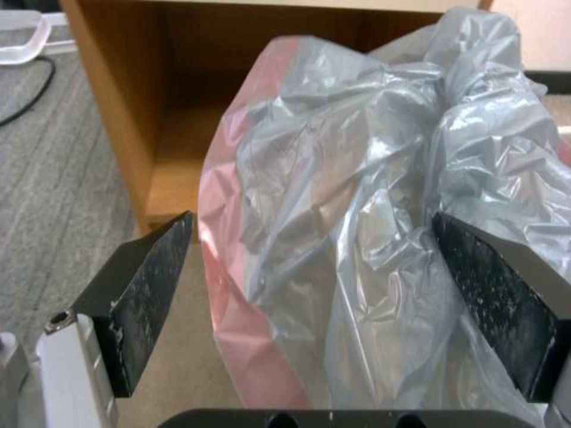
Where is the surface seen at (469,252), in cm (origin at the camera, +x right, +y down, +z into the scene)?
(6.4, 1.0, 9.9)

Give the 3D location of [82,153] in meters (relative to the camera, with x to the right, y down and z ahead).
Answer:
(-0.377, -0.084, 0.534)

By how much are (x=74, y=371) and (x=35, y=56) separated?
85.2cm

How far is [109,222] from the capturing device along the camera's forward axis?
1.516ft

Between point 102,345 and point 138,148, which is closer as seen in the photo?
point 102,345

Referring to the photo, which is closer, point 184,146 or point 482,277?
point 482,277

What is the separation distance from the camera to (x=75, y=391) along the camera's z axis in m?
0.059

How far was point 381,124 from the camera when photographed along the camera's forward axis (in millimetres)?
134

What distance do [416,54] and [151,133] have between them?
37.7cm

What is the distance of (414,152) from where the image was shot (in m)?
0.134

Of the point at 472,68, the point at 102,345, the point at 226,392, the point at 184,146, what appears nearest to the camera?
the point at 102,345

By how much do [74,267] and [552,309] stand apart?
1.672 feet

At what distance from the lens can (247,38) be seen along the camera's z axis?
559 millimetres

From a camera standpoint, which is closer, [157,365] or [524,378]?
[524,378]

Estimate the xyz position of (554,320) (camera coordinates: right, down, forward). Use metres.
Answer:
(0.065, 0.020, 0.070)

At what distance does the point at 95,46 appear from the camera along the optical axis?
0.263 metres

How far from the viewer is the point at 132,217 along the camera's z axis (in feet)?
1.545

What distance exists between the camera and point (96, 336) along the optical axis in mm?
74

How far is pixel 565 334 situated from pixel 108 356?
0.378 feet

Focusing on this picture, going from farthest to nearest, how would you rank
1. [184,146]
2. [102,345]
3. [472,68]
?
[184,146] > [472,68] > [102,345]

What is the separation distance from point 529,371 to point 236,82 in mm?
563

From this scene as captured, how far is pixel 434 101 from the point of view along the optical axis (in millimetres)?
137

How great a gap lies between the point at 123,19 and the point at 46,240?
0.284 meters
